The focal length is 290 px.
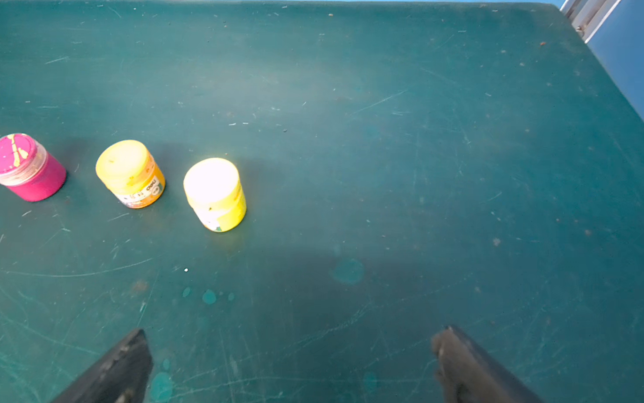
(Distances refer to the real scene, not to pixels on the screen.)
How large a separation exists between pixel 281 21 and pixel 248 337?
324mm

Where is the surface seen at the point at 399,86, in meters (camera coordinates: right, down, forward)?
(0.073, -0.104, 0.287)

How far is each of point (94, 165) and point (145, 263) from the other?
0.102 metres

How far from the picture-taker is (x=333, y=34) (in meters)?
0.328

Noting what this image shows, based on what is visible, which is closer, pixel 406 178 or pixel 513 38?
pixel 406 178

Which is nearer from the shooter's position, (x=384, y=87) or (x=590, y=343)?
(x=590, y=343)

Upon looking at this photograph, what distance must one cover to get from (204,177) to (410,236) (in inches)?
5.50

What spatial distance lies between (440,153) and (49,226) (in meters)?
0.300

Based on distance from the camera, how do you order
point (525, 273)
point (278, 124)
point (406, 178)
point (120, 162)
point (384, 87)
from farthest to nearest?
point (384, 87)
point (278, 124)
point (406, 178)
point (525, 273)
point (120, 162)

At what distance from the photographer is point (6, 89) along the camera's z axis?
0.257 m

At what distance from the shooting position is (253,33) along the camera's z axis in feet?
1.064

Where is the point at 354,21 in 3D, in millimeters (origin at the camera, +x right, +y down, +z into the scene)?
(37, -200, 344)

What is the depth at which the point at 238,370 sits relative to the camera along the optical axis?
0.522 ft

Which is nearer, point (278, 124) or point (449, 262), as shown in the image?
point (449, 262)

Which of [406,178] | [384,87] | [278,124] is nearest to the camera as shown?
[406,178]

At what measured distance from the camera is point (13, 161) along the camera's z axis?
0.173 metres

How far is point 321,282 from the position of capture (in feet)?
0.612

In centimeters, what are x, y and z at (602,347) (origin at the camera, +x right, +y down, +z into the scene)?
(14.9, 7.2, 18.3)

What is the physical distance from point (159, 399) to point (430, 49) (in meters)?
0.361

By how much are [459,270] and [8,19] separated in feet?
1.889

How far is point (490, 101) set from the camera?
0.930 feet

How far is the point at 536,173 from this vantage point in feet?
0.797

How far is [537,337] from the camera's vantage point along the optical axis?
0.182 m
